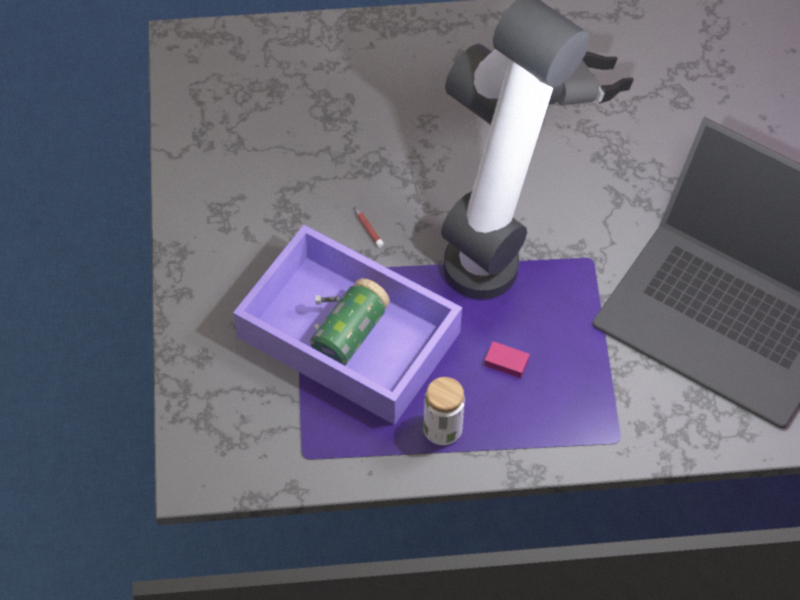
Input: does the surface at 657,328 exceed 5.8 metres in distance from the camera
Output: Nope.
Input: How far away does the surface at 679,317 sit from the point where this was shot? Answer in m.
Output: Around 2.68 metres.
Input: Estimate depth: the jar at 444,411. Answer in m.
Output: Around 2.47 metres.
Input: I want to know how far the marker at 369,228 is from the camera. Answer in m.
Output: Around 2.77 metres.
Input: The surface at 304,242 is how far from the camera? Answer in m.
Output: Around 2.70 metres.
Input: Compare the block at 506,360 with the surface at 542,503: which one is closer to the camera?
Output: The block at 506,360.
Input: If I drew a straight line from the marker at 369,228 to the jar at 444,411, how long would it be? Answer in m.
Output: Around 0.43 metres.
